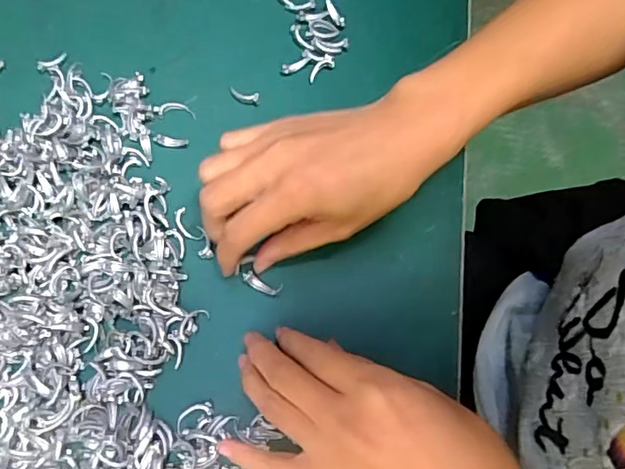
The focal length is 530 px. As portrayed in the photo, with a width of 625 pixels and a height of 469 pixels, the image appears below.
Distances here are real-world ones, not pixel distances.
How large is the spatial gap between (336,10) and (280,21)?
0.123 ft

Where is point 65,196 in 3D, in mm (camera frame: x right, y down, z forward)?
(-148, -23, 306)

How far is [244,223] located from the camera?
265 millimetres

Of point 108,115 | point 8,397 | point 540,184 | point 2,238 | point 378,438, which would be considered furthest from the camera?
point 540,184

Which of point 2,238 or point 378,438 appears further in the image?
point 2,238

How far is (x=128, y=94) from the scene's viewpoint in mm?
339

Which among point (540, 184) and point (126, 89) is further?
point (540, 184)

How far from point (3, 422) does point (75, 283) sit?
0.084 metres

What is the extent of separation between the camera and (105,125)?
0.332m

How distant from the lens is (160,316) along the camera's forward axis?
0.939 ft

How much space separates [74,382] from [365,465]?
0.160 metres

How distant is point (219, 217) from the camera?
27.9cm

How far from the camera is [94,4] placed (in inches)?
14.63

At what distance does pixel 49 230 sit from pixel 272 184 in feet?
0.464

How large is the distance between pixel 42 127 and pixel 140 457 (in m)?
0.209

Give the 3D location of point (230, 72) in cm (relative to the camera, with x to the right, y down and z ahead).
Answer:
(-5.5, -10.4, 35.2)

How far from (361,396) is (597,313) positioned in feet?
0.434

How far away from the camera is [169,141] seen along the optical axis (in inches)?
13.11

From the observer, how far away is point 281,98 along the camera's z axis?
1.149ft

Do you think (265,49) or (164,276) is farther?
(265,49)

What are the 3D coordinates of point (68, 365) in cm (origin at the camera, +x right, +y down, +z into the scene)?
(-13.4, 7.2, 27.4)

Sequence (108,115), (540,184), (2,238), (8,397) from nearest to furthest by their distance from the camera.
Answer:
(8,397)
(2,238)
(108,115)
(540,184)

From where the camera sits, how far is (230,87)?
0.349 metres
